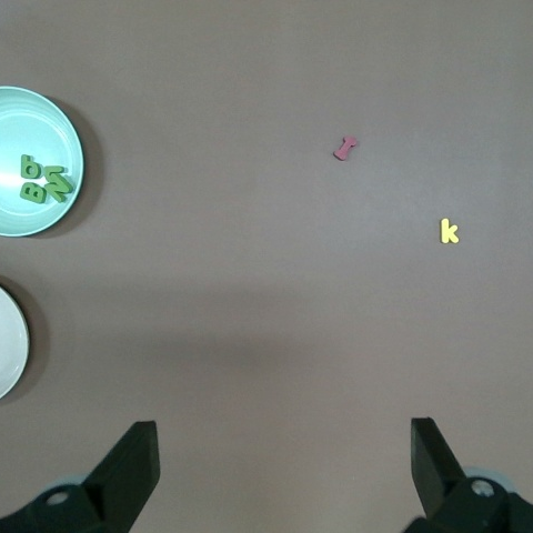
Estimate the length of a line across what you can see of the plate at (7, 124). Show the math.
Real span ≈ 19.6 cm
Edges: (20, 88), (20, 235)
Span in the image = 235 − 88 = 147 px
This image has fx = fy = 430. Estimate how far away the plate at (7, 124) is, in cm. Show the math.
Depth = focal length × real span ÷ span in the image = 430 × 19.6 ÷ 147 = 57.3 cm
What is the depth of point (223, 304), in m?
0.606
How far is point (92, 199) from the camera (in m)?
0.599
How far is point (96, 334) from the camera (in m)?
0.612
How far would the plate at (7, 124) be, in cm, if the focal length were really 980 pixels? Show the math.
Depth = focal length × real span ÷ span in the image = 980 × 19.6 ÷ 147 = 130.7 cm
